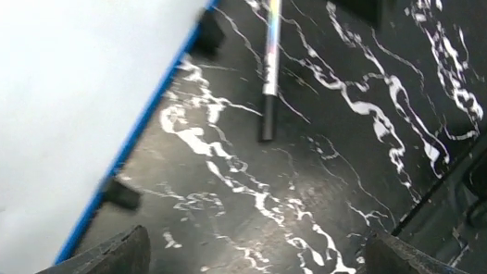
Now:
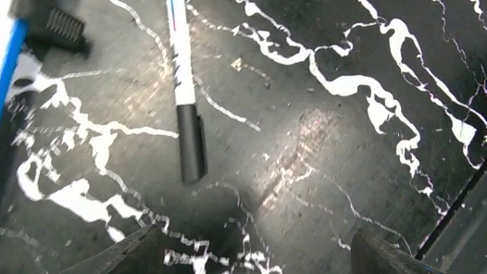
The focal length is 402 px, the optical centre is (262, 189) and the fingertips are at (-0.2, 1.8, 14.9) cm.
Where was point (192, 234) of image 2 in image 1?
[258, 177]
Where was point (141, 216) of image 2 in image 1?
[230, 158]
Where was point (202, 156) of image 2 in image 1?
[273, 130]
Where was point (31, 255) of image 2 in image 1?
[158, 167]
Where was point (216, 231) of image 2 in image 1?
[273, 179]
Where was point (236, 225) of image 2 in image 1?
[286, 177]
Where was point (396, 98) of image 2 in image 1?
[391, 122]
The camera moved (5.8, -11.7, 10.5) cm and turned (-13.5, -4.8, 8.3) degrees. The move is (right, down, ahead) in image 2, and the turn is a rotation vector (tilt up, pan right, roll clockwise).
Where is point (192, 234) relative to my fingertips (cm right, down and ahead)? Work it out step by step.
In image 1: (258, 177)
Lens distortion: small
Corrected for the turn = (258, 177) rotated by (13.5, 4.8, -8.3) degrees = (283, 78)
Disparity in y = 78 - 234 = -156 px
Pixels from centre = 78 - 189 = -111 px
Depth = (focal length · move down - pixels from centre · move ahead) / disparity = (402 · (-11.7) - (-111) · 10.5) / (-156) = (-4703.4 - (-1165.5)) / (-156) = -3537.9 / (-156) = 22.7 cm
Right of the camera = (x - centre x) · depth / focal length = (192 - 262) · 22.7 / 402 = -4.0 cm
Down from the camera = (y - centre y) · depth / focal length = (234 - 189) · 22.7 / 402 = 2.5 cm
From the fingertips = (right, down, depth) - fingertips = (-4.0, 2.5, 22.7) - (-0.2, 1.8, 14.9) = (-3.8, 0.7, 7.8) cm
Between the fingers? no
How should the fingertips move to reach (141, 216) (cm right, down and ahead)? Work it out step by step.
In image 1: (230, 158)
Lens distortion: small
Corrected for the turn = (230, 158) rotated by (13.5, 4.8, -8.3) degrees = (252, 62)
Disparity in y = 62 - 216 = -154 px
Pixels from centre = 62 - 189 = -127 px
Depth = (focal length · move down - pixels from centre · move ahead) / disparity = (402 · (-11.7) - (-127) · 10.5) / (-154) = (-4703.4 - (-1333.5)) / (-154) = -3369.9 / (-154) = 21.9 cm
Right of the camera = (x - centre x) · depth / focal length = (141 - 262) · 21.9 / 402 = -6.6 cm
Down from the camera = (y - centre y) · depth / focal length = (216 - 189) · 21.9 / 402 = 1.5 cm
From the fingertips = (right, down, depth) - fingertips = (-6.6, 1.5, 21.9) - (-0.2, 1.8, 14.9) = (-6.4, -0.3, 7.0) cm
Between the fingers? no
